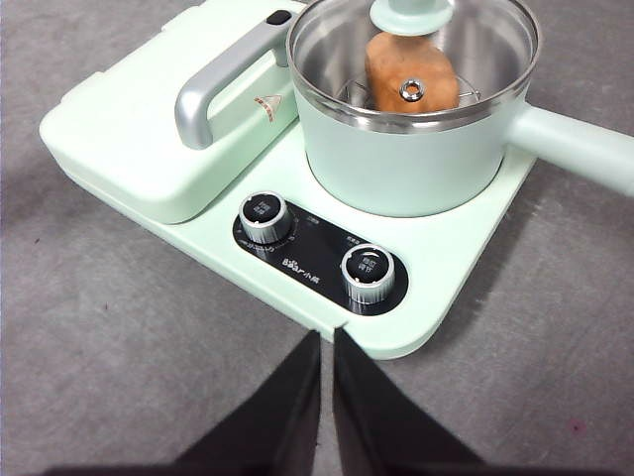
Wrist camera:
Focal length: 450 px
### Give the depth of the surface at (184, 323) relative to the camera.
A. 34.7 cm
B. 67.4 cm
A.

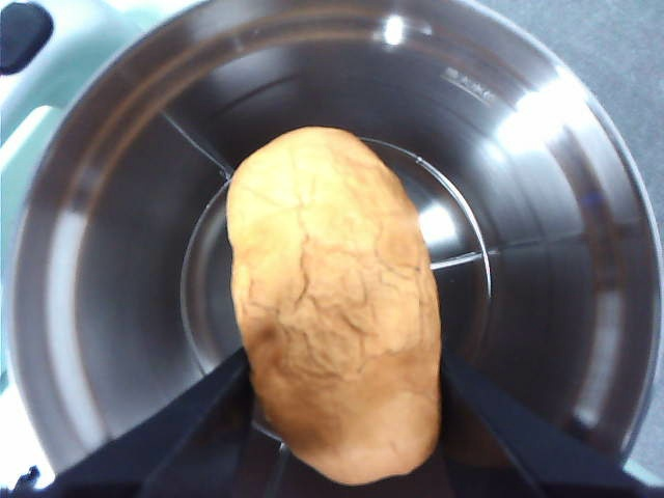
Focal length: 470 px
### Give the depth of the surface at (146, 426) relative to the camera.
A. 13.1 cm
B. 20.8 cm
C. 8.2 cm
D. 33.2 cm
C.

